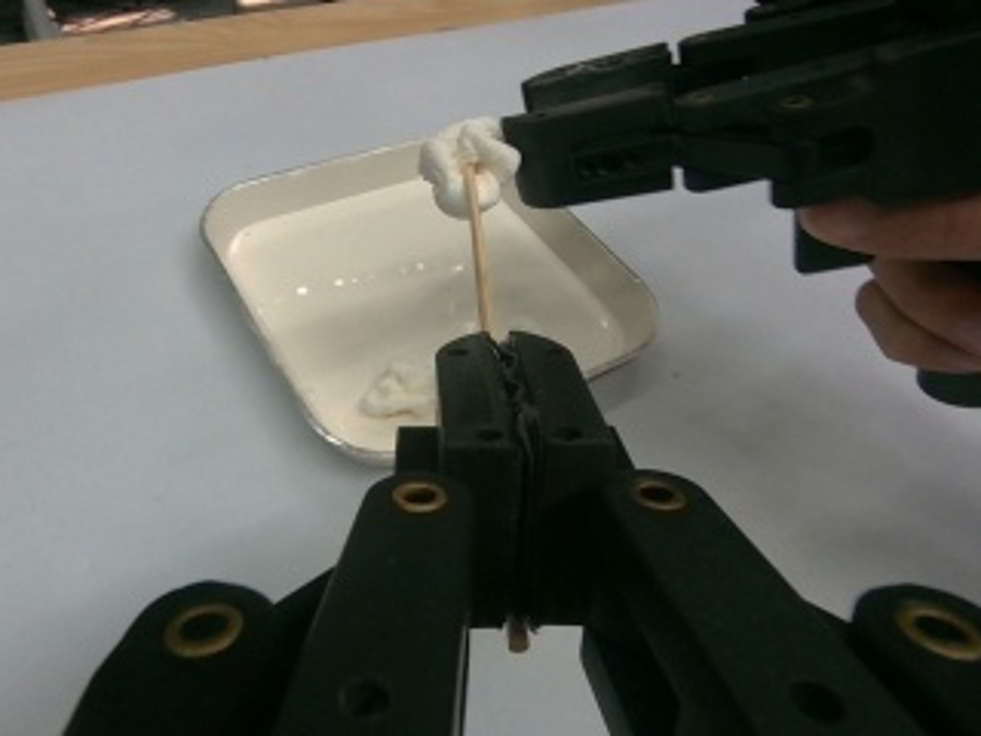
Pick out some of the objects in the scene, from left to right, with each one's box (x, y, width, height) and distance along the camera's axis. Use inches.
- white tray: [202, 144, 454, 319], 11.2 in
- white cotton ball: [359, 362, 76, 58], 9.8 in
- white cotton ball: [420, 117, 101, 101], 6.6 in

